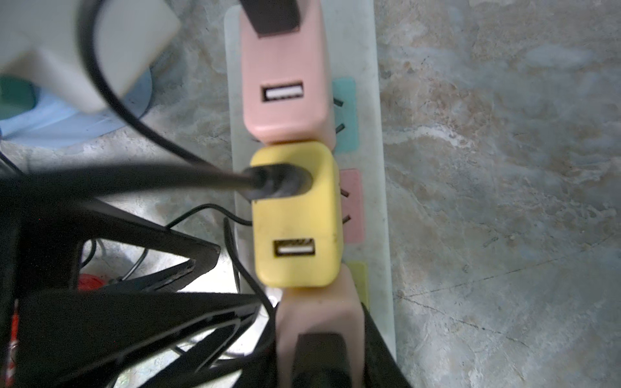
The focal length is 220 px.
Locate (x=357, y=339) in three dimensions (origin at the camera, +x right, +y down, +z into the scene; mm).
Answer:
(12, 39, 61)

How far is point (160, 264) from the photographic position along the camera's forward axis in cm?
14.2

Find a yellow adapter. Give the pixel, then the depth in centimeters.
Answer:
(296, 215), 6.2 centimeters

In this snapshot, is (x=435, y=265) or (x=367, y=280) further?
(x=435, y=265)

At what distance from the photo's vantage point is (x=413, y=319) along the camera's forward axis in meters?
0.137

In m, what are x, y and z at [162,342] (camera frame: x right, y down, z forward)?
(-0.048, 0.044, 0.068)

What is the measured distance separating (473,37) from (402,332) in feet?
0.584

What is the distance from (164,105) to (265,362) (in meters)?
0.150

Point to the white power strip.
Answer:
[376,201]

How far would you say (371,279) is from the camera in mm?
110

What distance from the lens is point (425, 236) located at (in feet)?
0.449

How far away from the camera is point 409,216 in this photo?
13.8 centimetres

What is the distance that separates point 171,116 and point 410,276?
0.180 metres

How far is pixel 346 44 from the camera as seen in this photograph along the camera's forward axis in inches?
4.36

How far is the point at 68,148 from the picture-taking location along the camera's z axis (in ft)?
0.475

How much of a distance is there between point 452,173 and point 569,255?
0.084m

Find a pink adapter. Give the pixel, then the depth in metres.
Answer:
[285, 66], 0.061 metres

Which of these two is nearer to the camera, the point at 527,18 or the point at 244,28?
the point at 244,28

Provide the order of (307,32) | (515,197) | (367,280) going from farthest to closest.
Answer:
1. (515,197)
2. (367,280)
3. (307,32)

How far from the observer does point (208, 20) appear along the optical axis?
0.139 metres
